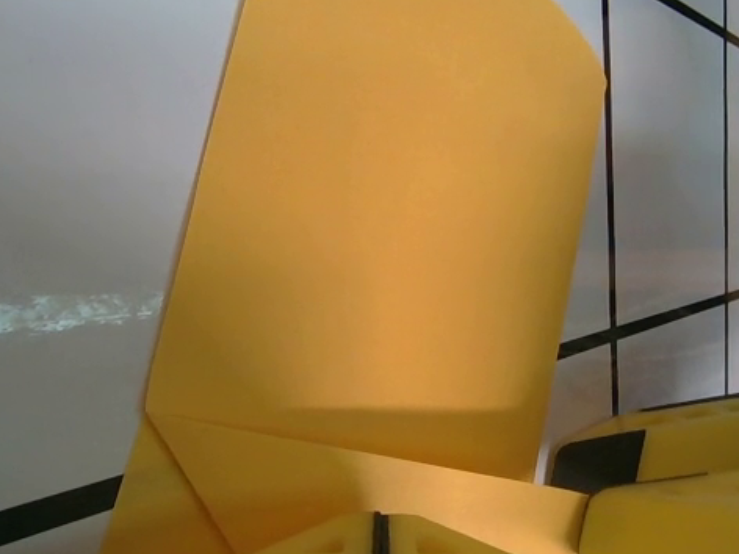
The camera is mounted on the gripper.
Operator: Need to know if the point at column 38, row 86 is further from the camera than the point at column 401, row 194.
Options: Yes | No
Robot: No
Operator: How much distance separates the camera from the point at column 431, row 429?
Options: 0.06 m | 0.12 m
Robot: 0.12 m
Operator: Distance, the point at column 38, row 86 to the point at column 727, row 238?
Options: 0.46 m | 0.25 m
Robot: 0.25 m
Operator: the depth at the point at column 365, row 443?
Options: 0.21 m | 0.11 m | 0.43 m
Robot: 0.11 m
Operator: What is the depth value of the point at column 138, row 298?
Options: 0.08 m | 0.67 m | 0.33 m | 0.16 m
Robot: 0.08 m
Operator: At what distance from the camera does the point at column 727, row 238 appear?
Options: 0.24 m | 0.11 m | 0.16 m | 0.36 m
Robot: 0.24 m
